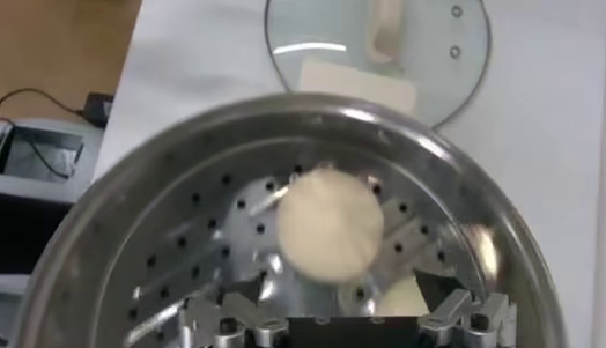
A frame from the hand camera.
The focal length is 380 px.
Prompt: Given pixel <555, 252> and pixel <100, 140>, return the one closer to the camera.
Response: pixel <555, 252>

Prompt: Assess if pixel <174, 194> is at a larger distance from the camera than pixel <255, 87>.
Response: no

Prompt: From the camera's point of view, which is nearer: pixel <388, 264> or pixel <50, 36>?
Response: pixel <388, 264>

Prompt: Using depth, how far is pixel <366, 158> from pixel <50, 36>? No need to be exact.
Response: 1336 millimeters

Prompt: Roughly how far is pixel <100, 140> from pixel <255, 87> in the actual scene? No need to be exact.
Response: 680 millimeters

Prompt: How far does the camera sit from pixel <366, 158>? No need to be exact.
Response: 278 millimeters

